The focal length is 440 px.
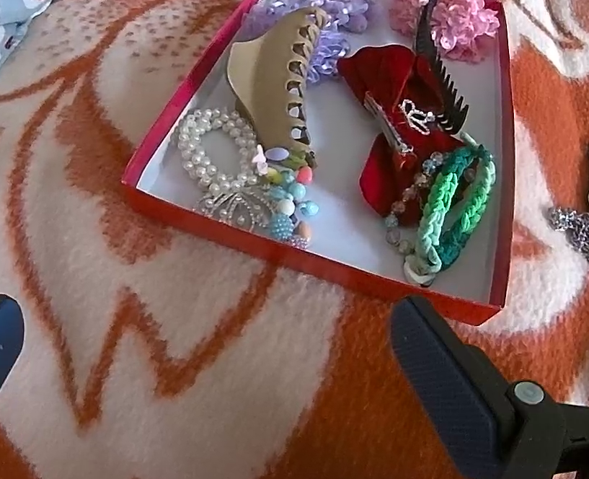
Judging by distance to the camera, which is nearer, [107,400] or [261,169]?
[107,400]

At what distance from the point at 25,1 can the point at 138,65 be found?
0.478ft

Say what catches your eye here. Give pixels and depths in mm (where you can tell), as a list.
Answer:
- silver chain [585, 235]
- green braided bracelet [458, 210]
- red box [505, 159]: 256 mm
- pearl bracelet [213, 145]

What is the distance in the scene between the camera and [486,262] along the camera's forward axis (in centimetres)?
23.3

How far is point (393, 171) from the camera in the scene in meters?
0.255

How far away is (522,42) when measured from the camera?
0.351m

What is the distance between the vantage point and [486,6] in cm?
33.1

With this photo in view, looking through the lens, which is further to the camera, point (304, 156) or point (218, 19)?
point (218, 19)

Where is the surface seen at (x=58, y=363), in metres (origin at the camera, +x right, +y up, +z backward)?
(-0.124, -0.073, -0.213)

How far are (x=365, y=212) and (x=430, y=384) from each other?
16.6 centimetres

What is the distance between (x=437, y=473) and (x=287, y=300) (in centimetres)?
12.1

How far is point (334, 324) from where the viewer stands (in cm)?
22.7

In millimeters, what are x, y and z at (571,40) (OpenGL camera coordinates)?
(304, 186, -368)

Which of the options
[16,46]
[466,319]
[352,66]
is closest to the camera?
[466,319]

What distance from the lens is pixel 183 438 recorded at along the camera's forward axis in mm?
197

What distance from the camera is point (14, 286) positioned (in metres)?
0.225

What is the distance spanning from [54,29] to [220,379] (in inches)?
13.44

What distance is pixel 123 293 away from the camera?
21.9cm
